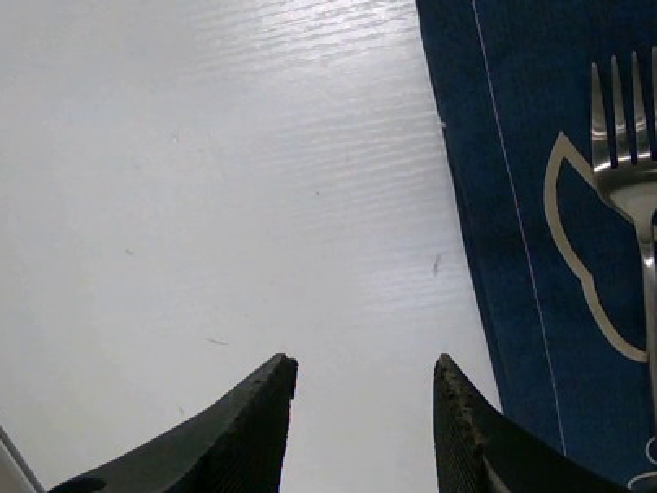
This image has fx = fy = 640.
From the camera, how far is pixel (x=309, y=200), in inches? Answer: approx. 10.1 inches
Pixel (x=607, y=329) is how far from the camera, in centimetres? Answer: approx. 23.3 centimetres
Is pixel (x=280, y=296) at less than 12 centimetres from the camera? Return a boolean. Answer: false
